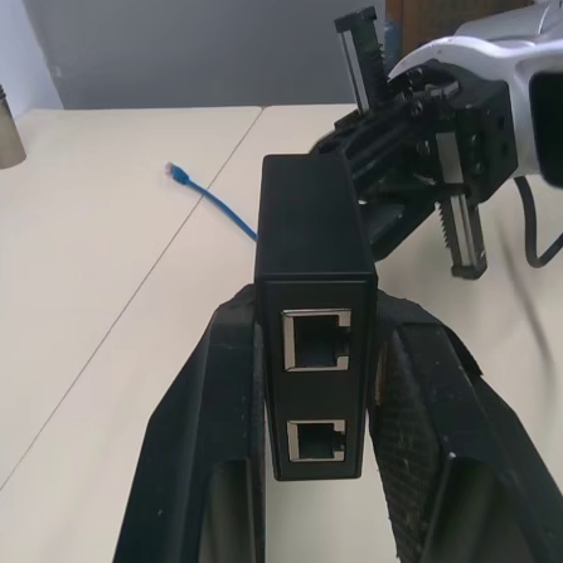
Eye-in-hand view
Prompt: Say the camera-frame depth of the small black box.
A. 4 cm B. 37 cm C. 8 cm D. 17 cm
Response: C

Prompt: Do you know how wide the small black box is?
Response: 2 cm

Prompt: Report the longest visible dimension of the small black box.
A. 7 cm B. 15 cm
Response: A

